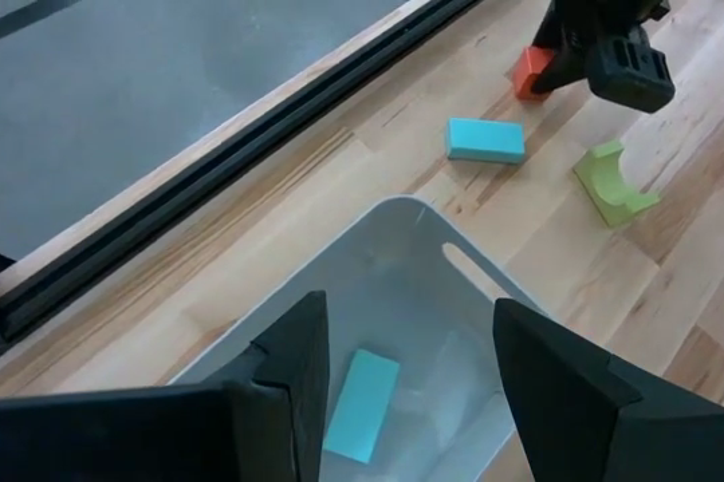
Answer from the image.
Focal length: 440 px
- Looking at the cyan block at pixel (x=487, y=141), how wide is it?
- approx. 3 centimeters
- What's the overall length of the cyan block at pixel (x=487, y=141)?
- approx. 6 centimeters
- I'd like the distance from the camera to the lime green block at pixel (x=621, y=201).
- approx. 34 centimeters
